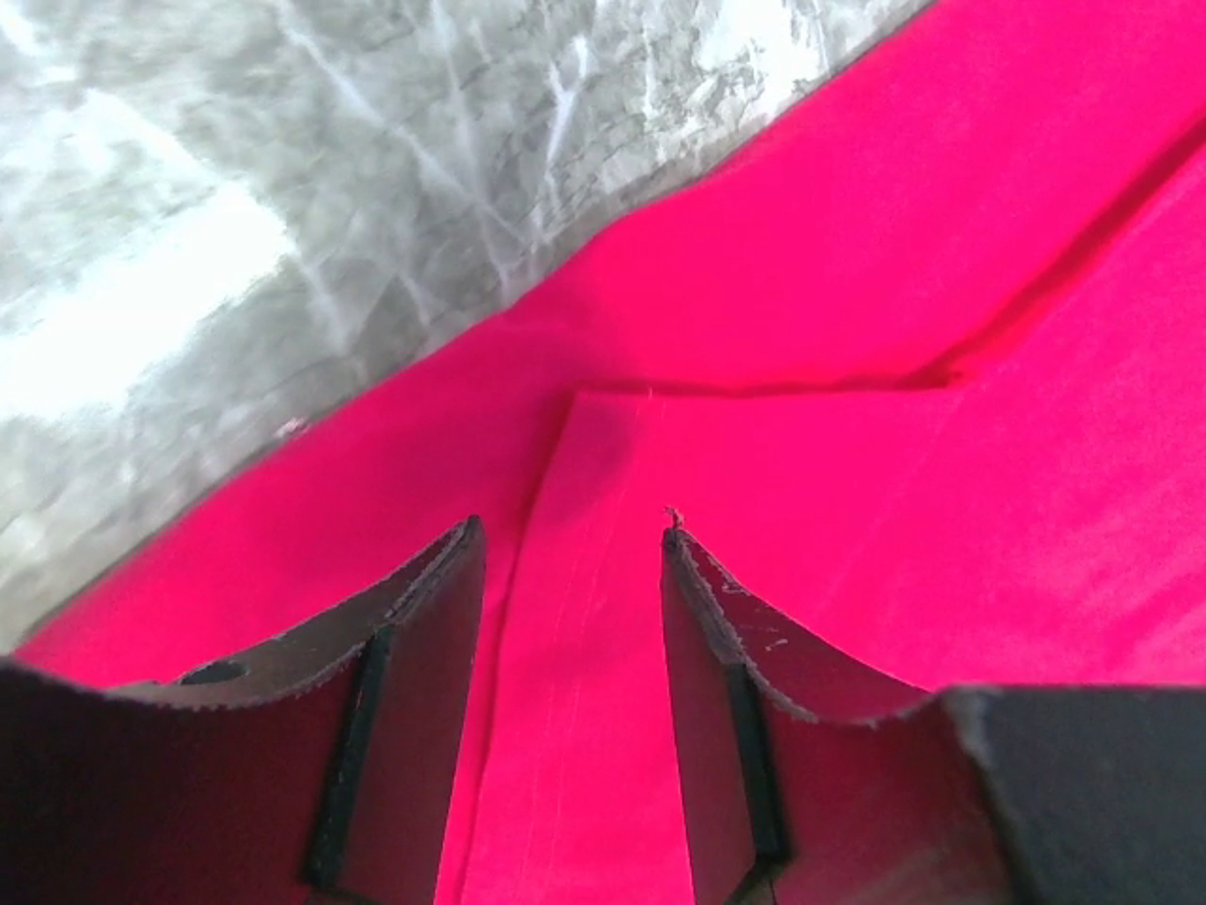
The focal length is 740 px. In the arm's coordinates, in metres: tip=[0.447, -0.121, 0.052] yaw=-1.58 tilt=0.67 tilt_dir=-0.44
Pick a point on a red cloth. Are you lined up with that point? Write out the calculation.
Red cloth: pixel (897, 353)
Spot straight below the gripper: (528, 486)
Offset right in the image ≈ 0.107 m
Offset up in the image ≈ 0.030 m
Image right, in the arm's axes = (cos(yaw), sin(yaw)) = (cos(-1.58), sin(-1.58)) = (-0.009, -1.000)
Image up, in the arm's axes = (-sin(yaw), cos(yaw)) = (1.000, -0.009)
Move = offset right × image right + offset up × image up = 0.107 × (-0.009, -1.000) + 0.030 × (1.000, -0.009) = (0.029, -0.107) m
Goal = tip + move = (0.447, -0.121) + (0.029, -0.107) = (0.476, -0.228) m
Length of the move = √(0.029² + (-0.107)²) = 0.111 m
Lined up (within 0.02 m)? 0.111 ≥ 0.02, so no
